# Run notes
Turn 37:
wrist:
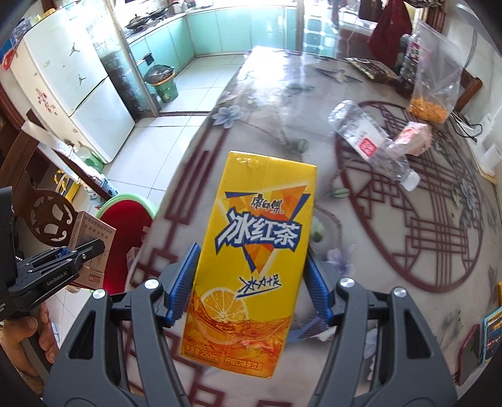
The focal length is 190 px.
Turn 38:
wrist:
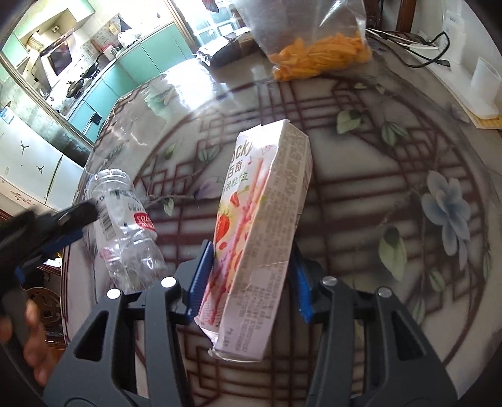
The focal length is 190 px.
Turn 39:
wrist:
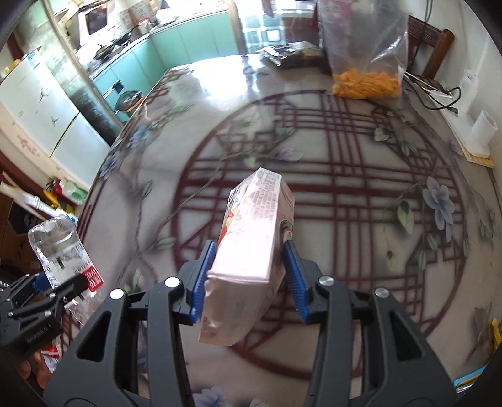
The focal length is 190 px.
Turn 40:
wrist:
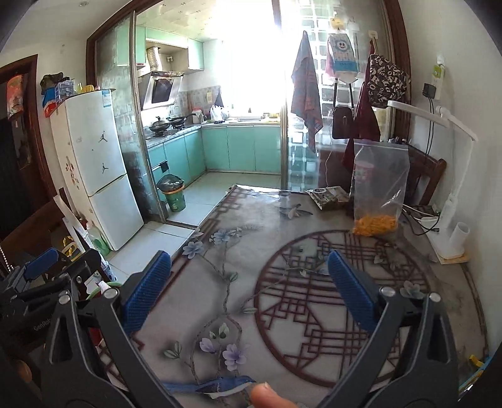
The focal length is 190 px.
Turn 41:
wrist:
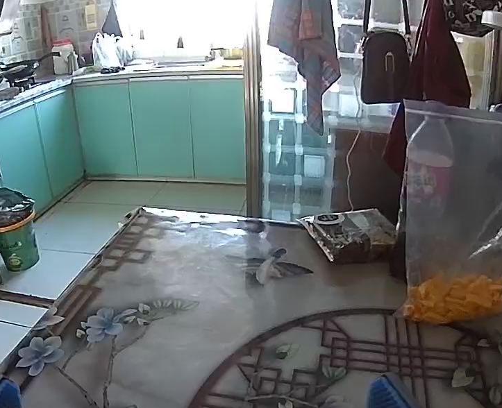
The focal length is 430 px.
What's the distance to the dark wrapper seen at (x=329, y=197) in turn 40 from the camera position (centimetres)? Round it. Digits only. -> 62
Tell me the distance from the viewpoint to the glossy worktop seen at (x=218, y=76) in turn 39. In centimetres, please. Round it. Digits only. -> 39
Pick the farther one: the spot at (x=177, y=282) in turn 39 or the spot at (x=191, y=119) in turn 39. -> spot at (x=191, y=119) in turn 39
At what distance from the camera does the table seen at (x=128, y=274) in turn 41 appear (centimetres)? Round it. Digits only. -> 59
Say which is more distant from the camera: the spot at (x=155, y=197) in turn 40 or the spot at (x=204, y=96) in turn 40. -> spot at (x=204, y=96) in turn 40
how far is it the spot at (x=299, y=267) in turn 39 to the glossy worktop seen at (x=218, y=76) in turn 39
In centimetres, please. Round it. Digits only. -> 45
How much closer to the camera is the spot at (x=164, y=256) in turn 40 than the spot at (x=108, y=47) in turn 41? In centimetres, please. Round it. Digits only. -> 271
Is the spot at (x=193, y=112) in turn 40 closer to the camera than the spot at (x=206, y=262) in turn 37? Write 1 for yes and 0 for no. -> 0
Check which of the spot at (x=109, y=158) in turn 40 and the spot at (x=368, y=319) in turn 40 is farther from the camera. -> spot at (x=109, y=158) in turn 40
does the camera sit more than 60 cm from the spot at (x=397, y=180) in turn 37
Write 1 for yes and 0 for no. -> 0
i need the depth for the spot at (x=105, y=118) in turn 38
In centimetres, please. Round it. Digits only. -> 156
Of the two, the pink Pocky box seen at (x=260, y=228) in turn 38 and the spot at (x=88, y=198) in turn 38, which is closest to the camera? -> pink Pocky box seen at (x=260, y=228) in turn 38
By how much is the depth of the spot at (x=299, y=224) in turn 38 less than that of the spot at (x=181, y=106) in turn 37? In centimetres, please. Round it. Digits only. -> 144
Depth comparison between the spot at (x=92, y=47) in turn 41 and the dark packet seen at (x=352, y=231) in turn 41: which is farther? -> spot at (x=92, y=47) in turn 41
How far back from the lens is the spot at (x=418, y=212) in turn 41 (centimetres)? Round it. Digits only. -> 49
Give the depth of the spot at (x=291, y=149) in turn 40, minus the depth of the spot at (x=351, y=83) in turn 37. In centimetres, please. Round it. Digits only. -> 80
